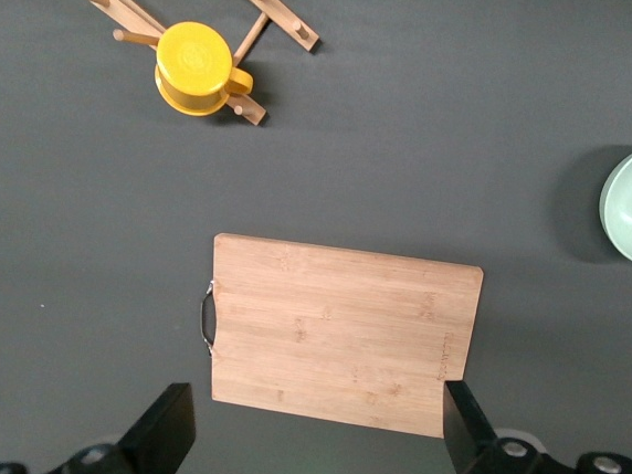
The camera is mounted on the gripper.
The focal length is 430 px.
Query: need width of the board at 355,337
(in millimeters)
Result: 324 millimetres
Query: Need depth of the board at 355,337 from the camera. (in millimeters)
Result: 546 millimetres
